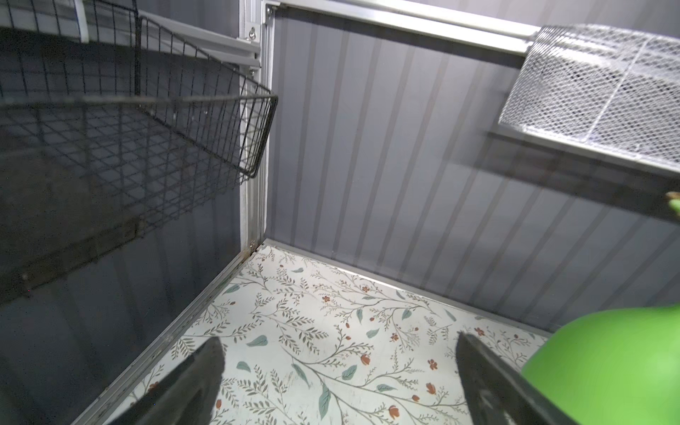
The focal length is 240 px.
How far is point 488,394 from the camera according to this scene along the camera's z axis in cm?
7.6

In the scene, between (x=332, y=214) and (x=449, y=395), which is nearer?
(x=449, y=395)

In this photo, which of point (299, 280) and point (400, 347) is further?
point (299, 280)

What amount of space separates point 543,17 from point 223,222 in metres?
0.62

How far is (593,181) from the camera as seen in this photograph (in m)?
0.40

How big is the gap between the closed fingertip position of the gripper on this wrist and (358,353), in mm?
345

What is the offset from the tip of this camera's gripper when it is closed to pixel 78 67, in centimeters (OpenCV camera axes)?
(-22.5, -16.8, 11.1)

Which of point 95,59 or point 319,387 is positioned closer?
point 95,59

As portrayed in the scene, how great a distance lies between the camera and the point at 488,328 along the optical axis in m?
0.49

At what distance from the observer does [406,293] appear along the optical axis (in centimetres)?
52.8

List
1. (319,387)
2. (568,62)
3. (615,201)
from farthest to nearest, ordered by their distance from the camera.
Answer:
1. (615,201)
2. (319,387)
3. (568,62)

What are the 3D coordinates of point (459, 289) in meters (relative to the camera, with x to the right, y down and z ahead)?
(0.279, 0.168, 0.556)

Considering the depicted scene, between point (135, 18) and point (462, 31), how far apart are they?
404 mm

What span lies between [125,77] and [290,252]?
0.41 m

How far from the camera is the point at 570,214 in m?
0.43

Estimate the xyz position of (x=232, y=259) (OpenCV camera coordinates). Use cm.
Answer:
(-25.8, 10.3, 56.8)

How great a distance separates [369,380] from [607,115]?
1.437 ft

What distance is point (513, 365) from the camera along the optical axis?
1.408 ft

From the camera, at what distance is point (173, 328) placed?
38.4cm

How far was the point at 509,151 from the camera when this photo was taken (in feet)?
1.36

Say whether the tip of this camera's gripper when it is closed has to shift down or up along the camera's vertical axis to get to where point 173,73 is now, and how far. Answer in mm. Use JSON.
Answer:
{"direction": "up", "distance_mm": 218}

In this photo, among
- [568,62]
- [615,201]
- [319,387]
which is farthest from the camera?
[615,201]

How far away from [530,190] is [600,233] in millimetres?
147

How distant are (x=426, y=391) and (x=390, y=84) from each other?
47.2 cm

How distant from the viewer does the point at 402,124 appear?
0.44m

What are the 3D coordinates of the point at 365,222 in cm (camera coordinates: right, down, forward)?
(5.8, 2.1, 54.4)

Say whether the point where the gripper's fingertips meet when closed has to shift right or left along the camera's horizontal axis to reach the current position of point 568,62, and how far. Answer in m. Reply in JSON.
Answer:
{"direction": "right", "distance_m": 0.252}
